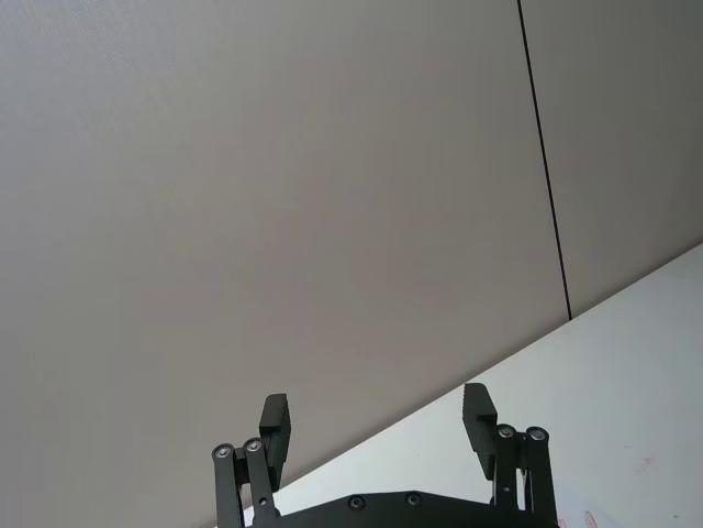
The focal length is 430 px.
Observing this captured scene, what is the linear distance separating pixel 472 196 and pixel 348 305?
0.599 ft

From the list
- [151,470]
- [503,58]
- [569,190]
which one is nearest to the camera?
[151,470]

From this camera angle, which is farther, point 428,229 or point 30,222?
point 428,229

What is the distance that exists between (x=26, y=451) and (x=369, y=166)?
0.369 m

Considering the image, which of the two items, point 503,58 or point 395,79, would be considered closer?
point 395,79

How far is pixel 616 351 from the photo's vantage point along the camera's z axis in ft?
1.365

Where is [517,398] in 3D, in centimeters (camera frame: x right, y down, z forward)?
(15.3, 12.1, 39.3)

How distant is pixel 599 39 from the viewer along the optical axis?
0.508 metres

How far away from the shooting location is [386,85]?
40.1cm

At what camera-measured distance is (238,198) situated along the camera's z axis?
1.193 feet

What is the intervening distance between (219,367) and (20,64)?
26.7 centimetres

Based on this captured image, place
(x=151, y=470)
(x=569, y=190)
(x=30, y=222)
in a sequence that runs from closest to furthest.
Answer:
(x=30, y=222) → (x=151, y=470) → (x=569, y=190)

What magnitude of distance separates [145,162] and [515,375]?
37.9 centimetres

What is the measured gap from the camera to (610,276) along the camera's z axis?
2.012 feet

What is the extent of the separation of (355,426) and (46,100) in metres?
0.396

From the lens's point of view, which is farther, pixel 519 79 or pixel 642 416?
pixel 519 79

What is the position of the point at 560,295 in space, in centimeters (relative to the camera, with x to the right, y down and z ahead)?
(28.0, 3.9, 57.4)

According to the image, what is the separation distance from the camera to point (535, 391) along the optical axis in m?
0.396

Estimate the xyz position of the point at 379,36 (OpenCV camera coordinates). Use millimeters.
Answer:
(26, -207, 388)

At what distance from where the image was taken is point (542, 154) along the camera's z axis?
506 millimetres

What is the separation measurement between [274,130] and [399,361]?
272 mm

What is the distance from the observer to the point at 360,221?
41.8 centimetres

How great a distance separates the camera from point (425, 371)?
0.494m
